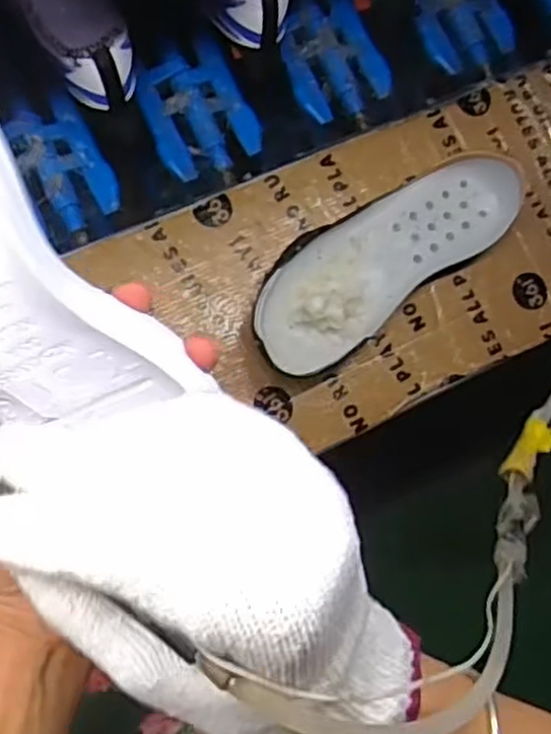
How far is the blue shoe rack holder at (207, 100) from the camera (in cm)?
64.7
